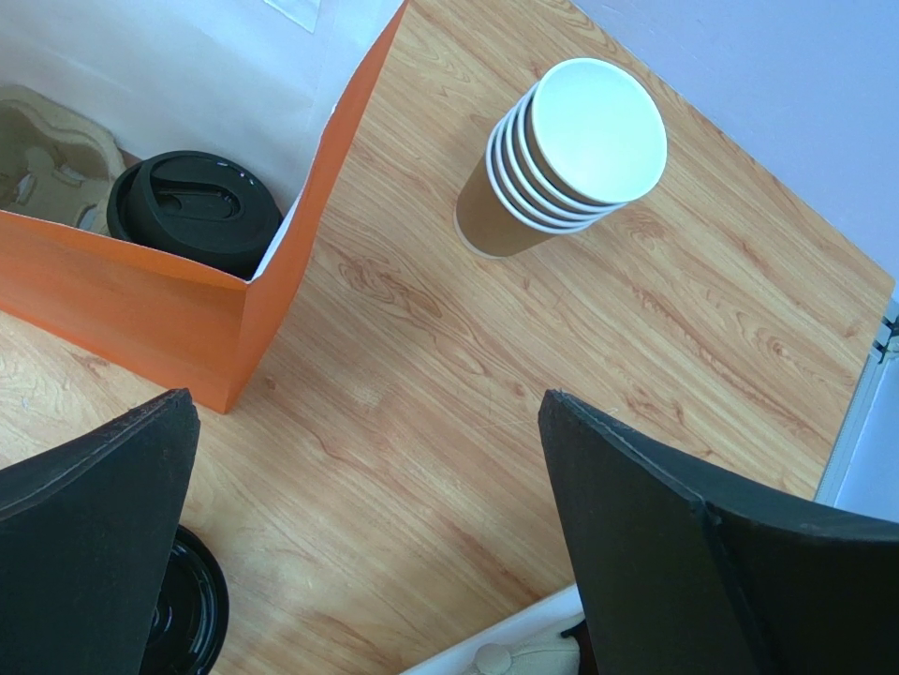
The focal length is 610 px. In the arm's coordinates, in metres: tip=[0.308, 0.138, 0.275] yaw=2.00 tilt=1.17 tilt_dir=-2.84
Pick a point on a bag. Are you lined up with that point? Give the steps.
Bag: at (211, 76)
Spot straight below the gripper: (261, 465)
Offset right in the picture ≈ -0.045 m
Offset up in the picture ≈ 0.160 m
Picture right, in the arm's axes = (cos(yaw), sin(yaw)) = (cos(2.00), sin(2.00)) = (-0.416, 0.909)
Picture up, in the arm's axes = (-sin(yaw), cos(yaw)) = (-0.909, -0.416)
Move = offset right · picture right + offset up · picture up = -0.045 · (-0.416, 0.909) + 0.160 · (-0.909, -0.416) = (-0.127, -0.107) m
Goal = tip + move = (0.308, 0.138) + (-0.127, -0.107) = (0.181, 0.031) m
Length of the move = √((-0.127)² + (-0.107)²) = 0.166 m
Lined up (within 0.02 m)? 0.166 ≥ 0.02, so no
